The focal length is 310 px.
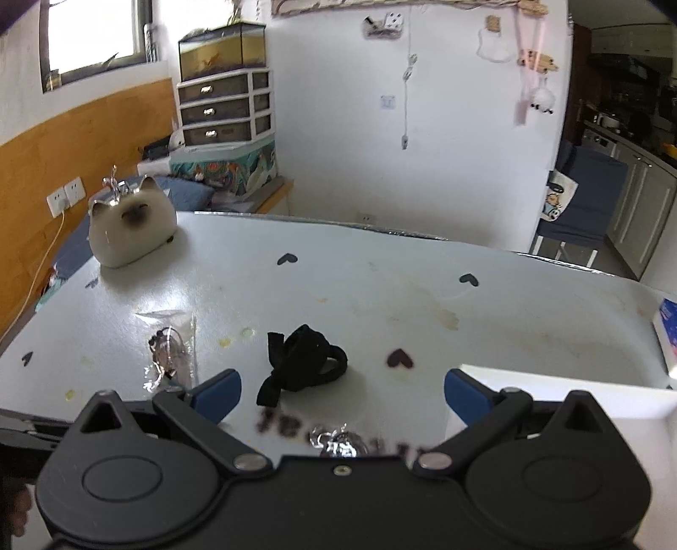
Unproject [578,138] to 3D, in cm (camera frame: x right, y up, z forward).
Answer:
(229.0, 152.9, 217.5)

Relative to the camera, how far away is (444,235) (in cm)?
130.9

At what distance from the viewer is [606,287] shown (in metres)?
0.39

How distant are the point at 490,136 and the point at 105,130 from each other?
1.50 m

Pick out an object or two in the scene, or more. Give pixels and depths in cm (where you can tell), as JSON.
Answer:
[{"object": "blue tissue pack", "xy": [667, 330]}, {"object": "foil packet", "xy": [339, 440], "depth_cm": 24.6}]

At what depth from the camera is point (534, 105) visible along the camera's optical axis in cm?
82.8

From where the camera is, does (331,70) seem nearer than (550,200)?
Yes

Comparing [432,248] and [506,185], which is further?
[506,185]

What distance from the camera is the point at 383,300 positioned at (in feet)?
1.25

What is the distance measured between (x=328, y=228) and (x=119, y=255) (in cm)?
36.7

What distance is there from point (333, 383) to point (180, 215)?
0.50 metres

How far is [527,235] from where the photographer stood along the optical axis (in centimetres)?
120.4

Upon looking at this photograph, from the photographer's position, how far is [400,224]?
133.2cm

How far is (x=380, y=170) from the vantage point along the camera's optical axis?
3.947 feet

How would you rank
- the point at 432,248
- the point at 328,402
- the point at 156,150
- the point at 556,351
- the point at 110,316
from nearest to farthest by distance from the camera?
the point at 328,402 → the point at 556,351 → the point at 110,316 → the point at 432,248 → the point at 156,150

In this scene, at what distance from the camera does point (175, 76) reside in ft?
3.50

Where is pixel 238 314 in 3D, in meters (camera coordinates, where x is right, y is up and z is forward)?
(-0.129, -0.025, 0.363)

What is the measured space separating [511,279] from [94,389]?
1.851ft
